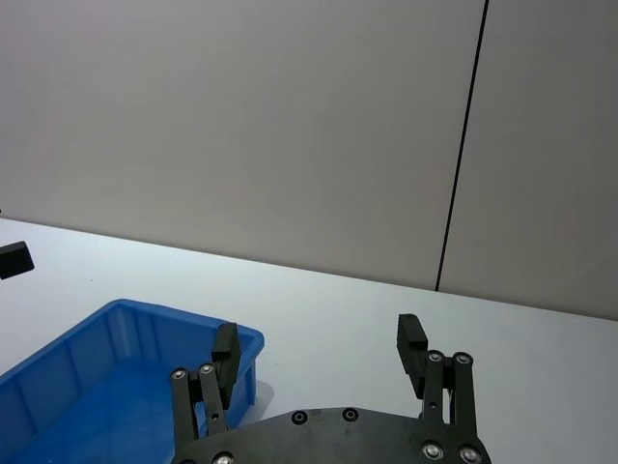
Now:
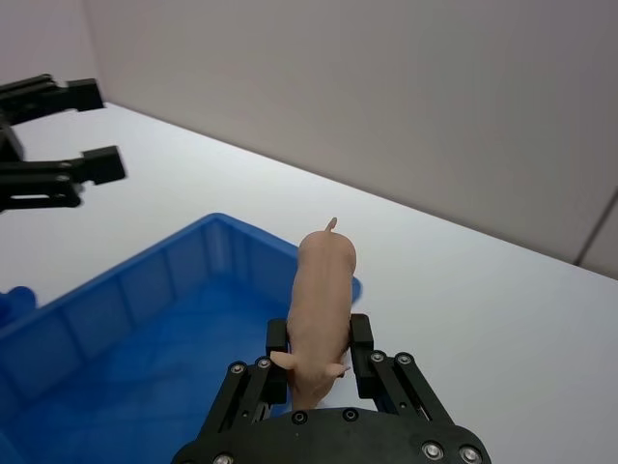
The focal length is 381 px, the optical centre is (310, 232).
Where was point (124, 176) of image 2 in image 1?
[32, 267]
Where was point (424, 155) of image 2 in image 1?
[304, 222]
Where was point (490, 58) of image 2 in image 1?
[338, 141]
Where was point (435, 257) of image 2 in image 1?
[328, 307]
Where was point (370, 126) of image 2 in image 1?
[254, 204]
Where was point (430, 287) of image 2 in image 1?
[326, 333]
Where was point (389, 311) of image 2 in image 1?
[294, 361]
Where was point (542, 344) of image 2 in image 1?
hidden
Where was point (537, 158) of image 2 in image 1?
[390, 212]
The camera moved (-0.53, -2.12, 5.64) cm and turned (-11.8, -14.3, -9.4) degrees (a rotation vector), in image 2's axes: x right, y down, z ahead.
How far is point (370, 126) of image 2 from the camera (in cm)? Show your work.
In image 1: (254, 204)
Lens distortion: small
With the camera's turn undone = (254, 204) rotated by (11.8, 14.3, 9.4) degrees = (361, 122)
Shift in x = 361 - 370 = -9 px, too small to triangulate
Depth by eye ~ 54.2 cm
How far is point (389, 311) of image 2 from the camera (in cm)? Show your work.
In image 1: (294, 361)
Lens distortion: small
With the camera's turn undone = (294, 361) rotated by (11.8, 14.3, 9.4) degrees = (375, 283)
Shift in y = 283 - 311 = -28 px
Pixels from centre = 283 - 232 = 51 px
Depth = (focal length * move down - pixels from centre * move ahead) / shift = (381 * (-2.12) - 51 * 5.64) / (-28) = (-807.72 - 287.64) / (-28) = -1095.36 / (-28) = 39.1 cm
